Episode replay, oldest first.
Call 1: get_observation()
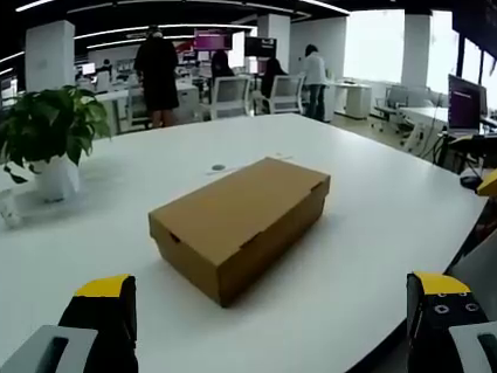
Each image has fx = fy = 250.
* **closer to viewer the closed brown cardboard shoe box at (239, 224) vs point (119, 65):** The closed brown cardboard shoe box at (239, 224).
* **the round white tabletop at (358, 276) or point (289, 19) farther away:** Point (289, 19).
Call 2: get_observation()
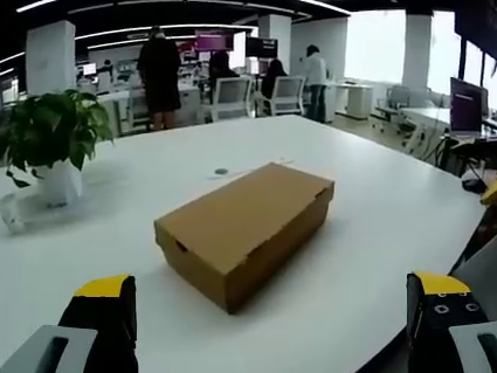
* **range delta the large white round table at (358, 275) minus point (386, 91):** -13.1 feet.
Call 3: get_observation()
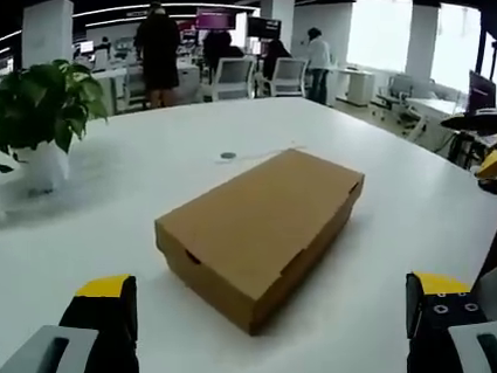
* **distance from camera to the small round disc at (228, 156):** 2.1 feet.
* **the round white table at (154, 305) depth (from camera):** 0.9 feet.
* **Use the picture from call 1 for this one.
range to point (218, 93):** 8.8 feet.
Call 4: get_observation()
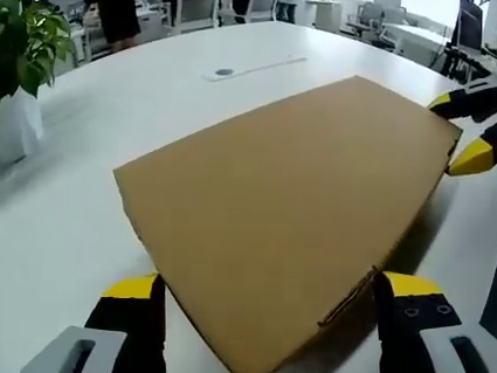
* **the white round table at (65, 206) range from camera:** 0.8 feet.
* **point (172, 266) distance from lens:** 0.3 feet.
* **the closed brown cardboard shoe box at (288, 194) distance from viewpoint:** 0.4 feet.
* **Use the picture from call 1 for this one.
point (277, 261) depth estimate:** 1.3 feet.
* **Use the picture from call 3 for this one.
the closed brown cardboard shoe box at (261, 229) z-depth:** 0.9 feet.
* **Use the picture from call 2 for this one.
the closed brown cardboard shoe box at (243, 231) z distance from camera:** 1.1 feet.
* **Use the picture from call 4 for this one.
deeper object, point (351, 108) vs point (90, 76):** Point (90, 76).
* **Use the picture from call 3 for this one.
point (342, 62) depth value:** 17.3 feet.
